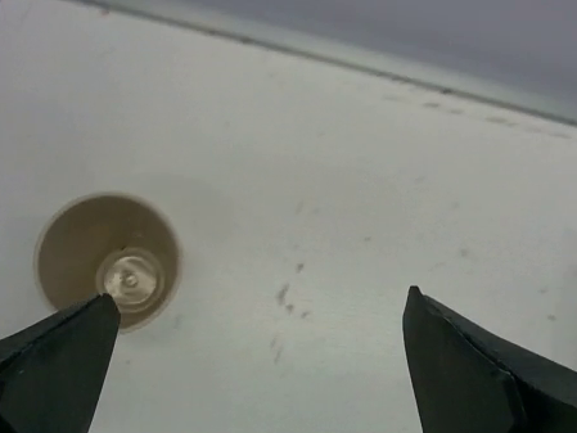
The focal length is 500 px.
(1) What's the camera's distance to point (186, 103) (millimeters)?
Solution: Approximately 463 mm.
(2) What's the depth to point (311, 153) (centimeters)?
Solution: Its depth is about 47.6 cm.
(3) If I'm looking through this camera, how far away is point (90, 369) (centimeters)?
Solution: Close to 12.6 cm.
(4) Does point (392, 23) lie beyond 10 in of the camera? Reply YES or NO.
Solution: YES
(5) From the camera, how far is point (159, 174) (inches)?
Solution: Roughly 17.5 in from the viewpoint.
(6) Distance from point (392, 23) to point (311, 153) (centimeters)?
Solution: Around 14.5 cm.
